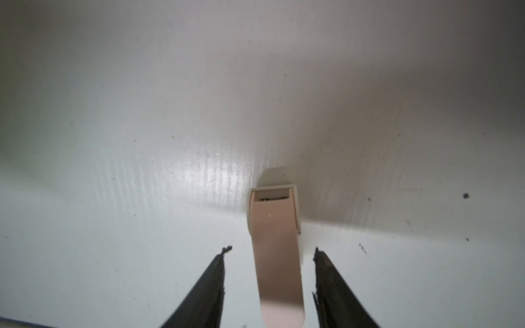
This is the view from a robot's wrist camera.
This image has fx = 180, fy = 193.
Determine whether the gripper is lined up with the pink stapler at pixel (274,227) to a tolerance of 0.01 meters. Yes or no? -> No.
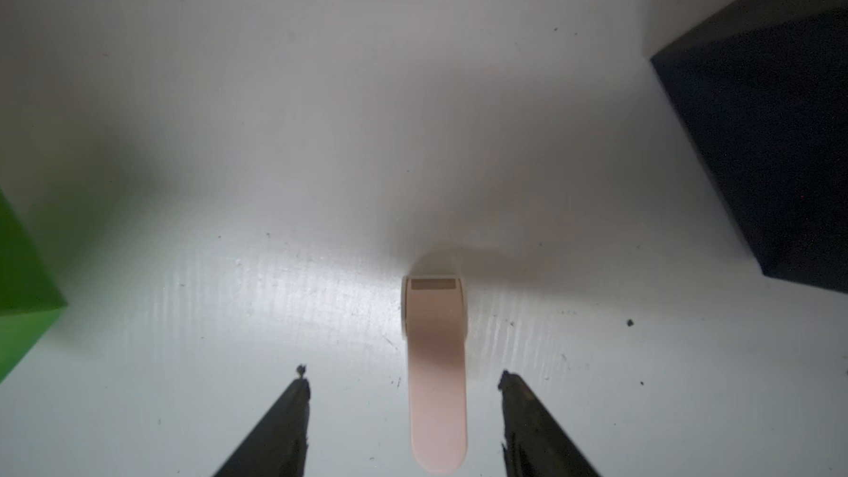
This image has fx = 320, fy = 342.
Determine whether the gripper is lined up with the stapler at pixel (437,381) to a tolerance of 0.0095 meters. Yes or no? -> No.
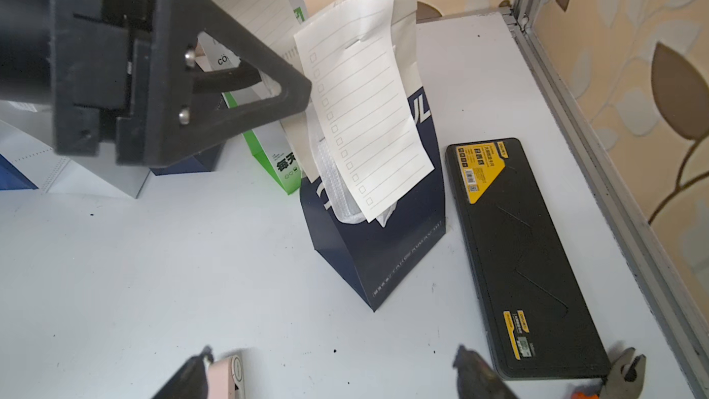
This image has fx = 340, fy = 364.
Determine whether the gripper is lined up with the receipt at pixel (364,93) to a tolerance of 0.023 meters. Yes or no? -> No.
